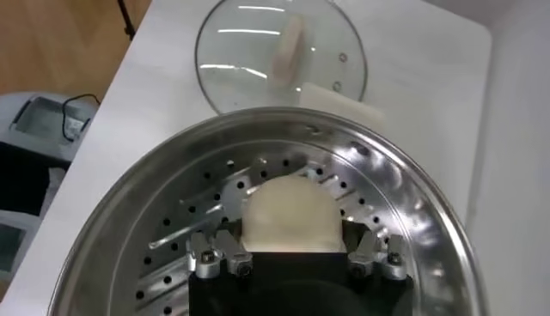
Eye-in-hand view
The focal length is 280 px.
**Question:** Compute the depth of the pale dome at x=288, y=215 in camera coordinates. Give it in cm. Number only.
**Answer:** 22.4

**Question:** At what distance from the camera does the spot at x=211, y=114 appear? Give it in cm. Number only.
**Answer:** 42.9

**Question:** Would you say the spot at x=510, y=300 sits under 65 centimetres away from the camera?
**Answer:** Yes.

